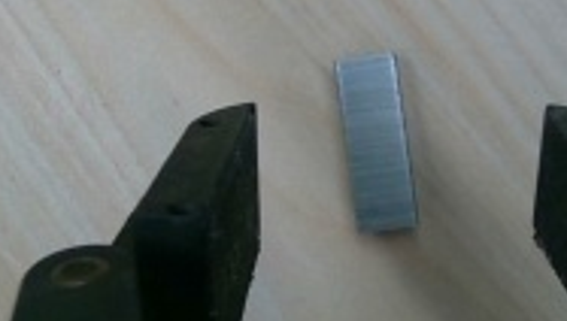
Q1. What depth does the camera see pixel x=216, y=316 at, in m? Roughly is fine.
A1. 0.08 m.

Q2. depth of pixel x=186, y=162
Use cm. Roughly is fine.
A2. 8 cm.

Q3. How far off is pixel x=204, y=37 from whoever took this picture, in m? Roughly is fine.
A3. 0.15 m.

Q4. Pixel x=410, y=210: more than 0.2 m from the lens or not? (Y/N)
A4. N.

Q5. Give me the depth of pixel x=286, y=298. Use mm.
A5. 146 mm.

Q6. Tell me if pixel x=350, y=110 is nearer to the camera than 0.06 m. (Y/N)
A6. N.

